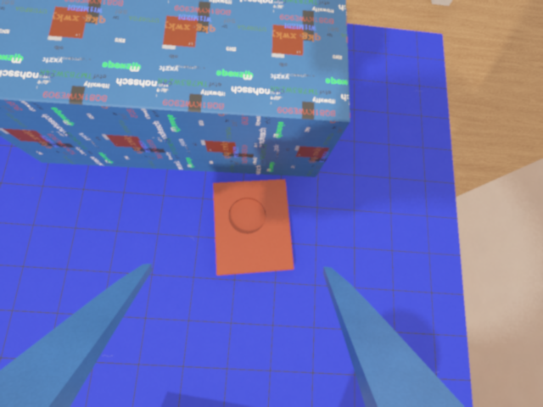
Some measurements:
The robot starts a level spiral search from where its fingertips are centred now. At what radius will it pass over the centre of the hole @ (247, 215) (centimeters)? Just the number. 4
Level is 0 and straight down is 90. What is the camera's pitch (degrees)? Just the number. 75
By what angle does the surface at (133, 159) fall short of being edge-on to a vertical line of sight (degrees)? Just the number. 0
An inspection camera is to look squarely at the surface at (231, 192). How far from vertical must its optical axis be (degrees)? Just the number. 0
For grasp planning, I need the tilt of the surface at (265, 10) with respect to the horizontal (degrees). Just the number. 0
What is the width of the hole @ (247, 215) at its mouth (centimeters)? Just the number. 3
